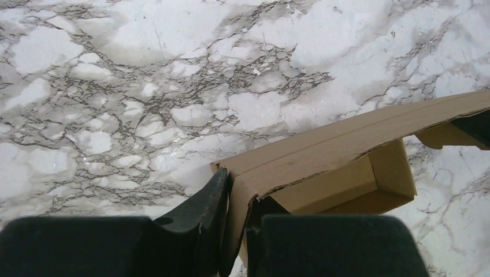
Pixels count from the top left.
how far is the box at (357,171) away from the gripper tips 0.182 meters.
